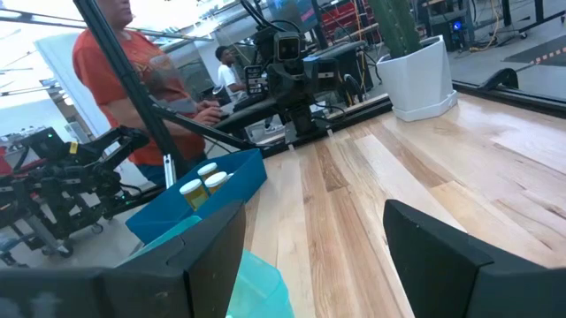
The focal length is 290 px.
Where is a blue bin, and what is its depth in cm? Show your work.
Pixel: (168, 210)
Opposite edges: (127, 224), (263, 165)
Span in the image = √((263 − 127)² + (224 − 165)²) = 148 px
True span ≈ 29.2 cm
Distance = focal length × true span / span in the image = 290 × 29.2 / 148 = 57.2 cm
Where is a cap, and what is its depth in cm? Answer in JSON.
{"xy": [193, 185], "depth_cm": 58.1}
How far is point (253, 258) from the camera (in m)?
0.294
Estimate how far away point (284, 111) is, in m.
0.760
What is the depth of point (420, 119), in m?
0.618
